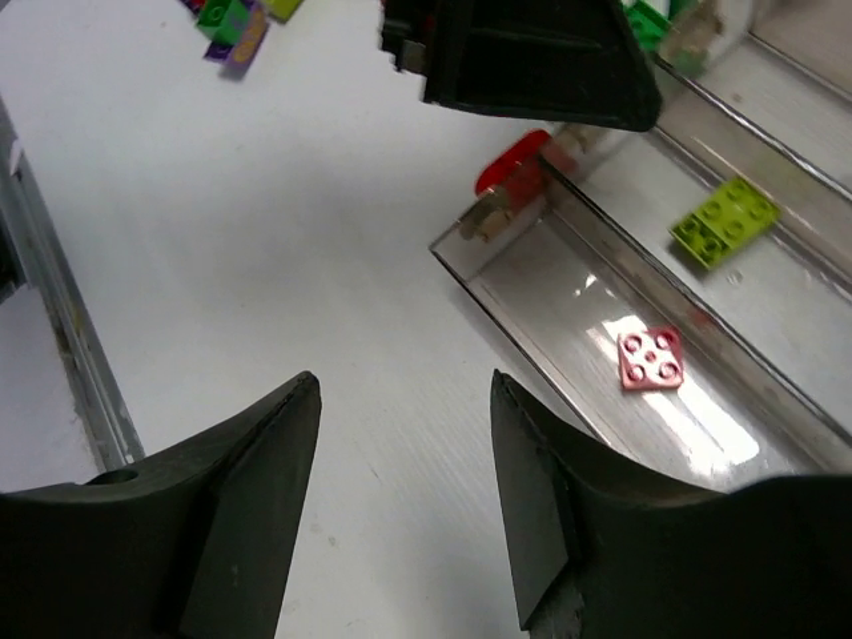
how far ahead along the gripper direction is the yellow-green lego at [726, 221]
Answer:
Approx. 14.5 cm.
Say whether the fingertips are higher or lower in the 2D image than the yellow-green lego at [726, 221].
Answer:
In the 2D image, the fingertips appear lower than the yellow-green lego at [726, 221].
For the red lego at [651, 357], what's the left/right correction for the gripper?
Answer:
13.1 cm to the right, approximately.
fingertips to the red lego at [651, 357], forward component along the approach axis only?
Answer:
8.9 cm forward.
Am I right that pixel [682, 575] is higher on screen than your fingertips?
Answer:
No.
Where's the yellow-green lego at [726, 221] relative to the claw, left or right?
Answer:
That's right.
